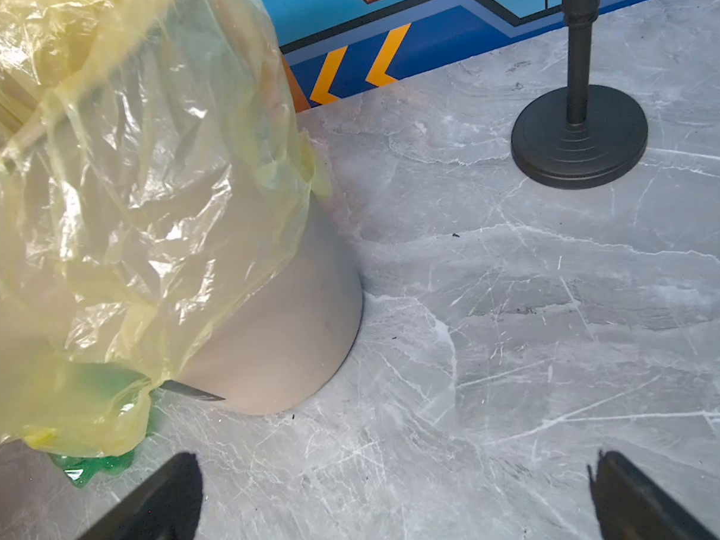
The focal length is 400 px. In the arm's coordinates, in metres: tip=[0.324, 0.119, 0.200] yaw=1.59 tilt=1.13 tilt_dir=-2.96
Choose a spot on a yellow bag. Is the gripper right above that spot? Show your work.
Yellow bag: at (78, 157)
Spot straight below the gripper: (494, 524)
Offset right in the picture ≈ -0.083 m
Offset up in the picture ≈ 0.078 m
Picture right, in the arm's axes = (cos(yaw), sin(yaw)) = (cos(1.59), sin(1.59)) = (-0.019, 1.000)
Picture up, in the arm's axes = (-sin(yaw), cos(yaw)) = (-1.000, -0.019)
Move = offset right × picture right + offset up × picture up = -0.083 × (-0.019, 1.000) + 0.078 × (-1.000, -0.019) = (-0.076, -0.084) m
New position = tip + move = (0.324, 0.119) + (-0.076, -0.084) = (0.248, 0.035) m
Length of the move = √((-0.076)² + (-0.084)²) = 0.113 m
Lined up (within 0.02 m)? 0.113 ≥ 0.02, so no
